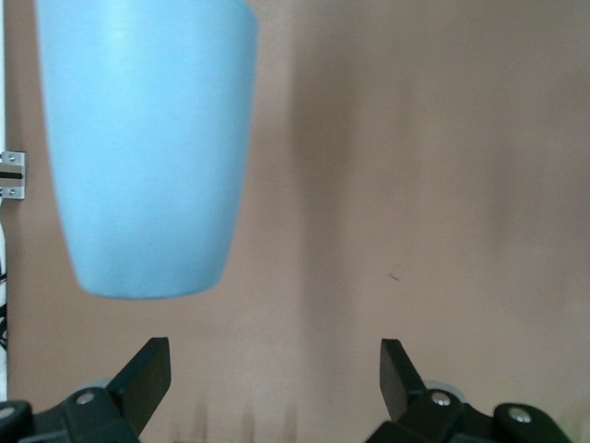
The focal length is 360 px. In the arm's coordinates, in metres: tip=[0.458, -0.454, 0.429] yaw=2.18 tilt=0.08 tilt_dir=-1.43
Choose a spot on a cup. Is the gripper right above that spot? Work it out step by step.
Cup: pixel (148, 149)
Where the gripper would land: (310, 249)
Offset right in the image ≈ -0.062 m
Offset up in the image ≈ 0.100 m
Image right, in the arm's axes = (cos(yaw), sin(yaw)) = (cos(2.18), sin(2.18)) = (-0.572, 0.820)
Image up, in the arm's axes = (-sin(yaw), cos(yaw)) = (-0.820, -0.572)
Move = offset right · image right + offset up · image up = -0.062 · (-0.572, 0.820) + 0.100 · (-0.820, -0.572) = (-0.047, -0.108) m
New position = tip + move = (0.458, -0.454) + (-0.047, -0.108) = (0.411, -0.562) m
Distance to move = √((-0.047)² + (-0.108)²) = 0.118 m
Lined up (within 0.02 m)? 0.118 ≥ 0.02, so no
